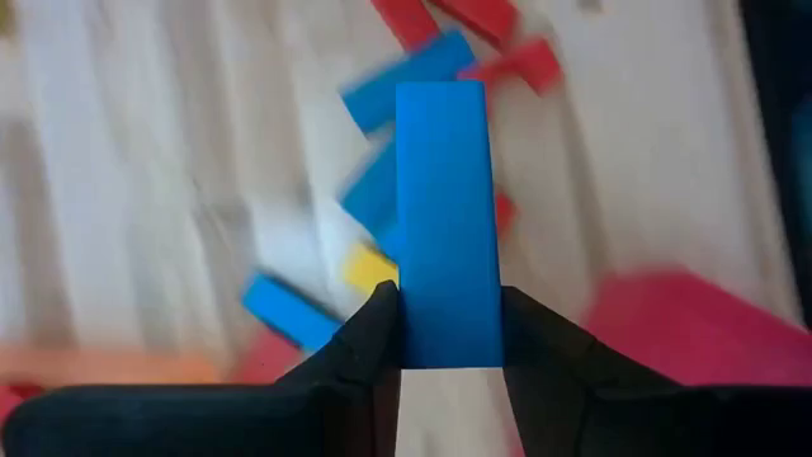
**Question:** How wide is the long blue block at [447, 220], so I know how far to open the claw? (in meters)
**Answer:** Roughly 0.02 meters.

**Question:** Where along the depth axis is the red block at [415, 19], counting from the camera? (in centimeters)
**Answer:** Roughly 27 centimeters.

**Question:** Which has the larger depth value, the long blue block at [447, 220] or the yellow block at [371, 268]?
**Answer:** The yellow block.

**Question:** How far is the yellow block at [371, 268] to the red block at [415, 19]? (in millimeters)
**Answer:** Roughly 166 millimeters.

